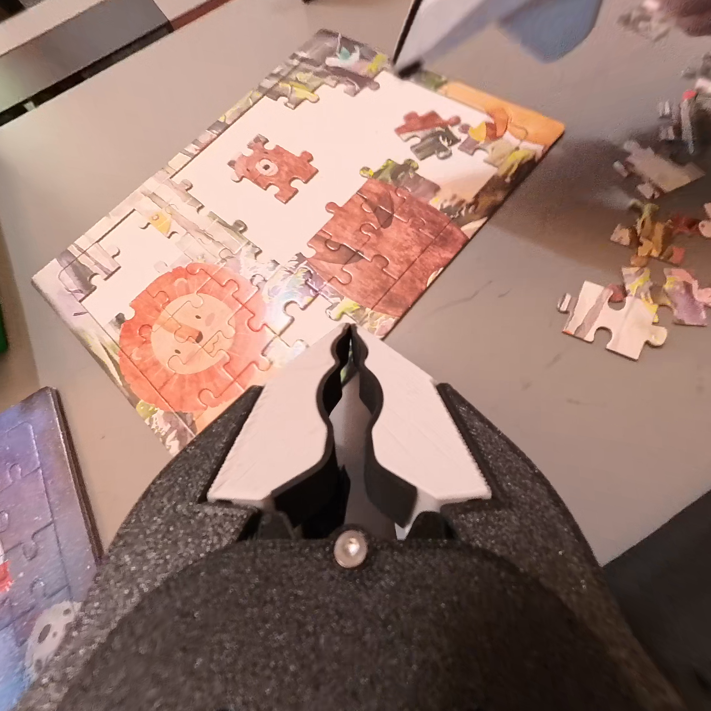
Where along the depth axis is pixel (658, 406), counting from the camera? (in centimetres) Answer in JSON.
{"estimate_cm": 14}
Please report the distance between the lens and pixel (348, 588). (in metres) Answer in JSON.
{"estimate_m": 0.05}
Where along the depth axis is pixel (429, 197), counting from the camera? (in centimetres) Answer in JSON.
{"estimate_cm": 19}
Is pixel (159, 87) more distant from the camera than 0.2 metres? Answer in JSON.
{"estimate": true}
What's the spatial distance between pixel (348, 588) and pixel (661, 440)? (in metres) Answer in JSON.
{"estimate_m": 0.16}
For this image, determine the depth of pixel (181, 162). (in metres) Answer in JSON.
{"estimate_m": 0.22}
